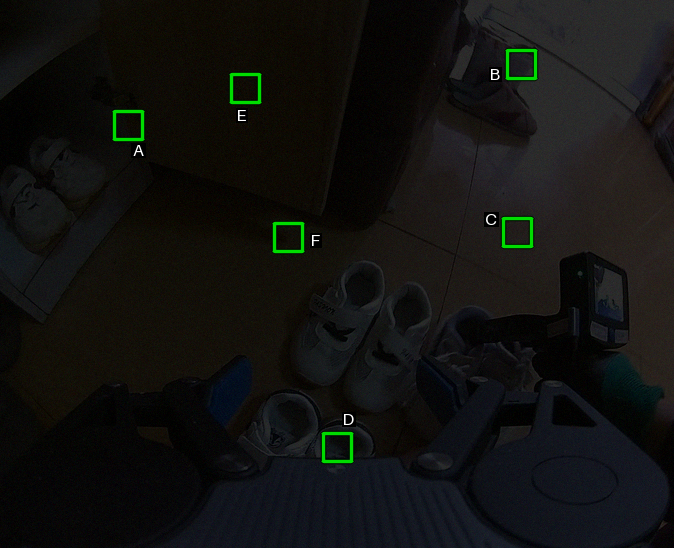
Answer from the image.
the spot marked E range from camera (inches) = 11.3
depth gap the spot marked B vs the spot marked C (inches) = 6.4
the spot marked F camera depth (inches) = 19.0
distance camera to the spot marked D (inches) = 12.6
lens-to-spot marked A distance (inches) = 14.7
